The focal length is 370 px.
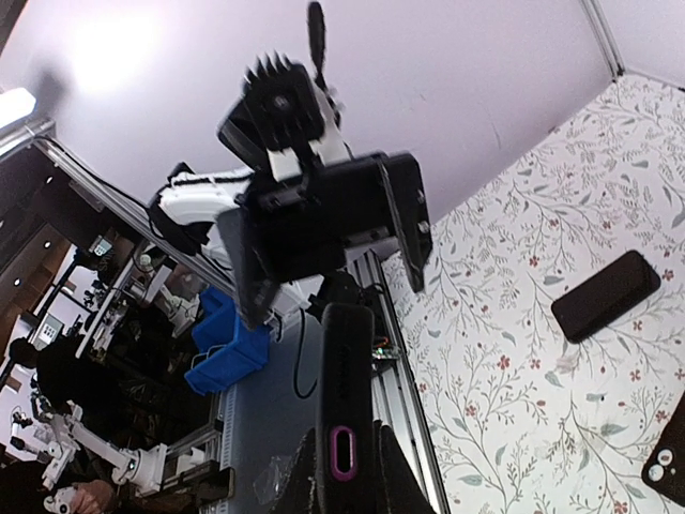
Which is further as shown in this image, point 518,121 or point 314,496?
point 518,121

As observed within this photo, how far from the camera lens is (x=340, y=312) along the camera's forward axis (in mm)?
83

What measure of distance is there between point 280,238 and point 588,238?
445 millimetres

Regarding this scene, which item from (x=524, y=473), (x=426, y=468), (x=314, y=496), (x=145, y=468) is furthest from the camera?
(x=145, y=468)

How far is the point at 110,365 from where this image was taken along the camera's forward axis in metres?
2.798

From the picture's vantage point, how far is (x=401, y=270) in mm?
706

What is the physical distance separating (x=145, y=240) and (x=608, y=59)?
1.172 meters

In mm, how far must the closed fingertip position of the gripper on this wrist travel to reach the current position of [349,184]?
156

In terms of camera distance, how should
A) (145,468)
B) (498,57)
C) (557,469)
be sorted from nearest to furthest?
1. (557,469)
2. (498,57)
3. (145,468)

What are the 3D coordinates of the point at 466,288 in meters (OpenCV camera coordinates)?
(0.197, 0.054, 0.566)

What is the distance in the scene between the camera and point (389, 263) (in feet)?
2.441

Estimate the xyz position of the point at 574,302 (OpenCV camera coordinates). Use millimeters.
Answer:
(297, 61, 404)

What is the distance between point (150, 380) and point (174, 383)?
0.811ft

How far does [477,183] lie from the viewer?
0.755 m

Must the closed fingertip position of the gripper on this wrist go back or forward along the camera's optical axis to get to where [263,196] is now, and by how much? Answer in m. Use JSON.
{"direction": "forward", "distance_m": 0.137}

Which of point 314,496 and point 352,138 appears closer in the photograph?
point 314,496

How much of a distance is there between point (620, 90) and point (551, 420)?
64.2cm

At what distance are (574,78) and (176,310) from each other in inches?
58.14

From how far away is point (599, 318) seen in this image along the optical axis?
36.7 cm

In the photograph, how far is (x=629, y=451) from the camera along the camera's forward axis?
0.258m

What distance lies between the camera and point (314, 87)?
0.176m

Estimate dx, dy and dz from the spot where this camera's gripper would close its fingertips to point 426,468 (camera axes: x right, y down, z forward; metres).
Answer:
(0.107, 0.227, 0.321)

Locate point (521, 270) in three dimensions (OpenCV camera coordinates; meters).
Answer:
(0.268, 0.023, 0.506)

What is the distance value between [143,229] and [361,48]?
1.861ft

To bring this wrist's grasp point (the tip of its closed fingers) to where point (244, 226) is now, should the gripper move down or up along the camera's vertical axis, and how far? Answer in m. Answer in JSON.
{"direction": "up", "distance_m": 0.069}

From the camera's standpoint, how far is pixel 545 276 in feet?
1.539

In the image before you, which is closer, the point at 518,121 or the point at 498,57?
the point at 498,57
